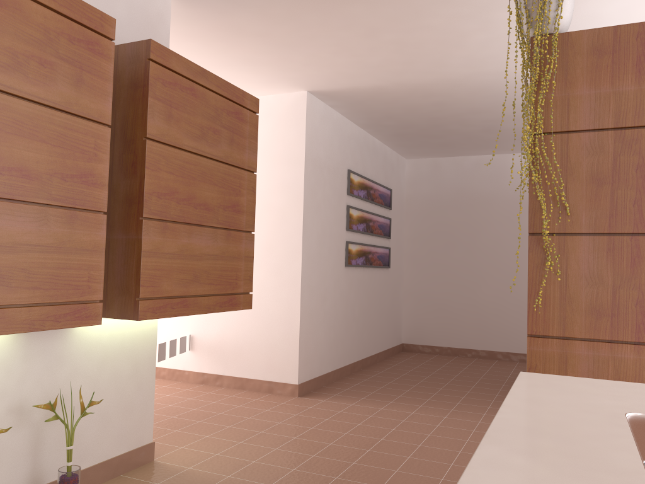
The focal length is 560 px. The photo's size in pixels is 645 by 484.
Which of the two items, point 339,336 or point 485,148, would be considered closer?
point 339,336

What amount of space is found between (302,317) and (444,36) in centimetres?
237

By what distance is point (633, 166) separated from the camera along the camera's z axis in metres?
2.08

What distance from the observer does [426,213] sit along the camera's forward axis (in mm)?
7191

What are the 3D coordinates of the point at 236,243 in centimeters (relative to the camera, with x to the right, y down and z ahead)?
(-46, 1, 300)

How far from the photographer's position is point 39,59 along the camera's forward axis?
6.21ft

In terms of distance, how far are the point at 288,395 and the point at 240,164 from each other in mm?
2231

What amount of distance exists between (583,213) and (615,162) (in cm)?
22

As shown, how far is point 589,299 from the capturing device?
2120 millimetres

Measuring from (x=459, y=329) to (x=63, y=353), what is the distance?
17.6 feet

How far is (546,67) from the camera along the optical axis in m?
2.18

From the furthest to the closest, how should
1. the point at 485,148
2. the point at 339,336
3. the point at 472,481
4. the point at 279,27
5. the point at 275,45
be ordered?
the point at 485,148 → the point at 339,336 → the point at 275,45 → the point at 279,27 → the point at 472,481

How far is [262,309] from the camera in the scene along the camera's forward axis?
15.3 ft

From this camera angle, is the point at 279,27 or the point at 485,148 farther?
the point at 485,148

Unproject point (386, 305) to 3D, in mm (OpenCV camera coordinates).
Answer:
(756, 748, 6603)

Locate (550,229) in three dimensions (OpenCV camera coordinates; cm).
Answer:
(89, -5, 219)

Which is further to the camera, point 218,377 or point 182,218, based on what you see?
point 218,377

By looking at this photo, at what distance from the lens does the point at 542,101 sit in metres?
2.23

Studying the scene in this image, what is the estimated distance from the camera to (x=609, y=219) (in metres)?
2.11

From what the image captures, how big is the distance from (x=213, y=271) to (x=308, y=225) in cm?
192

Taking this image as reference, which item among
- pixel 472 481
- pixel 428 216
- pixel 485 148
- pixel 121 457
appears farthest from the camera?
pixel 428 216

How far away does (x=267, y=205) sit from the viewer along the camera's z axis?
471cm

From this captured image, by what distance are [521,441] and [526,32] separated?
75.1 inches
